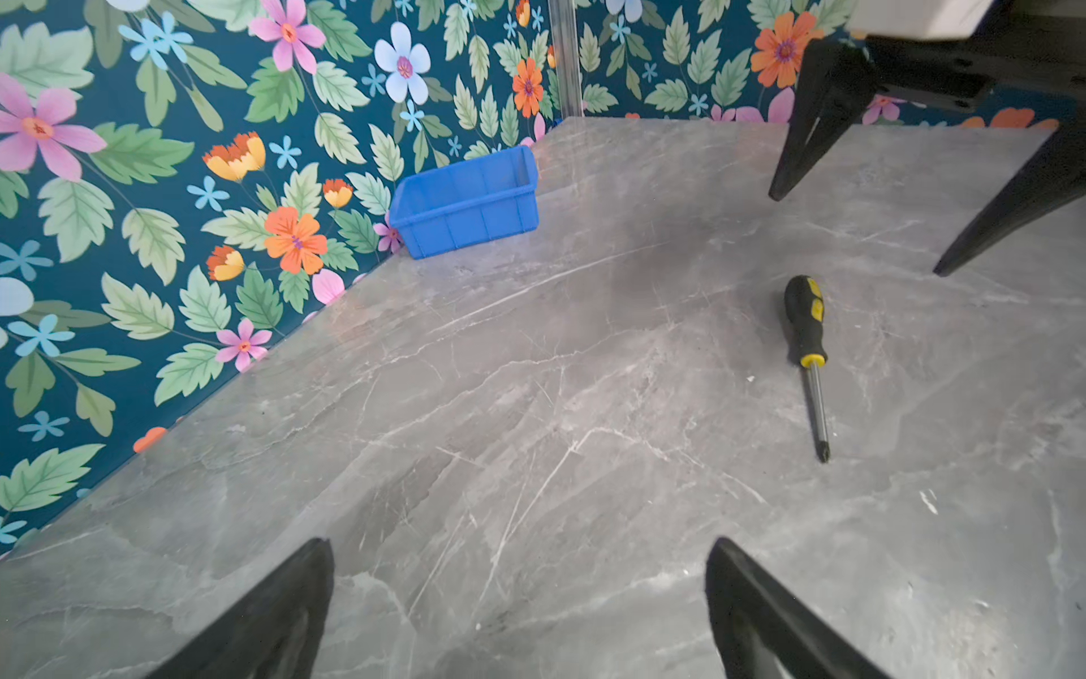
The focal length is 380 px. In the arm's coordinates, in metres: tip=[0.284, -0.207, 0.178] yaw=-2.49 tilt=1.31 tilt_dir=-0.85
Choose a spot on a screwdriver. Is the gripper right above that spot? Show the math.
Screwdriver: at (805, 307)
Where the gripper would land: below the picture
Offset right in the picture ≈ 0.206 m
Offset up in the picture ≈ 0.210 m
Picture right, in the arm's axes = (cos(yaw), sin(yaw)) = (cos(-2.49), sin(-2.49)) = (-0.795, -0.606)
Picture up, in the arm's axes = (-sin(yaw), cos(yaw)) = (0.606, -0.795)
Move = offset right * picture right + offset up * picture up = 0.206 * (-0.795, -0.606) + 0.210 * (0.606, -0.795) = (-0.037, -0.292) m
Target = tip + move = (0.284, -0.207) + (-0.037, -0.292) = (0.247, -0.499) m
Length of the move = sqrt((-0.037)^2 + (-0.292)^2) = 0.294 m
Lined up (within 0.02 m)? 0.294 >= 0.02, so no
